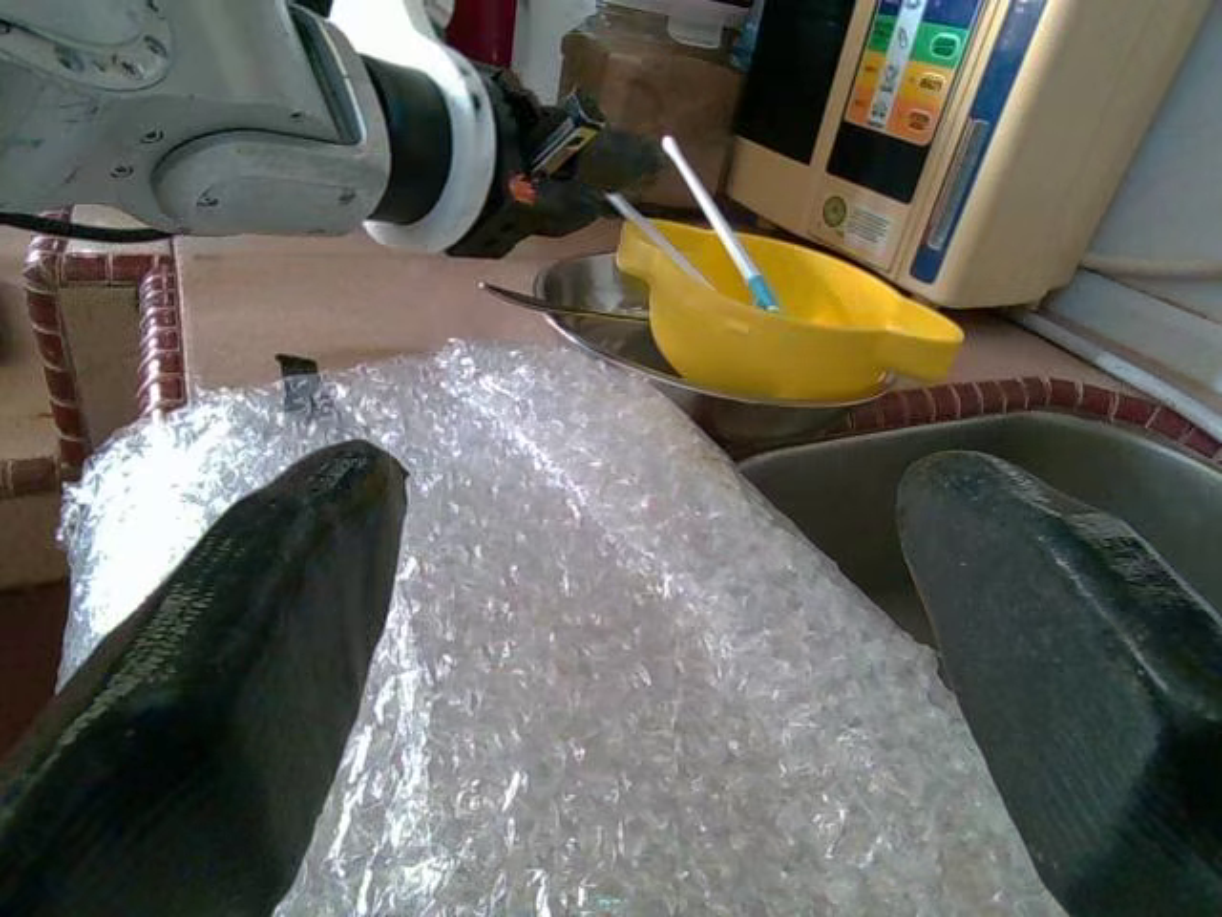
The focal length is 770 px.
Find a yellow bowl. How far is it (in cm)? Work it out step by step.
Position in the image: (846, 329)
Endpoints: (650, 299), (957, 350)
Apparent size = sqrt((957 - 650)^2 + (350 - 299)^2) = 311 px
Real size ≈ 11.9 cm
Depth = focal length * real size / apparent size = 770 * 11.9 / 311 = 29.5 cm
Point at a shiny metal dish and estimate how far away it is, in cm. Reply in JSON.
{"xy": [749, 425], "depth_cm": 31.4}
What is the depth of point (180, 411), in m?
0.231
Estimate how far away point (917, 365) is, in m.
0.291
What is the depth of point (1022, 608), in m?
0.075
